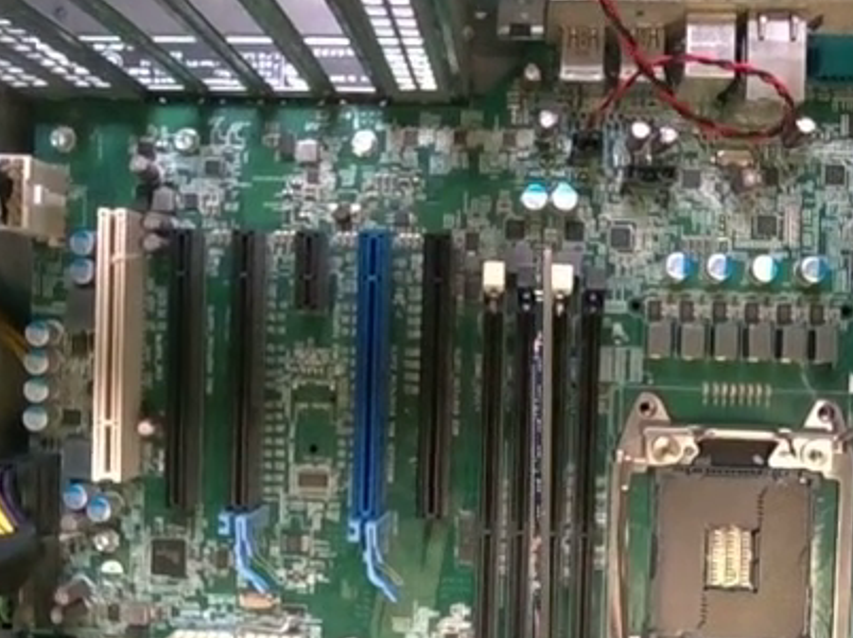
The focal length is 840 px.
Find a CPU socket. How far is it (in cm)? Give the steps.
Pixel: (733, 552)
Edges: (608, 555), (852, 563)
Size in the image = √((852 - 608)² + (563 - 555)²) = 244 px
Physical size ≈ 7.8 cm
Distance = focal length × physical size / size in the image = 840 × 7.8 / 244 = 26.9 cm
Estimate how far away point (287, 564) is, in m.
0.275
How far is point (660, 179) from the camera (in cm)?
26.0
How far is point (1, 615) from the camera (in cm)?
24.9
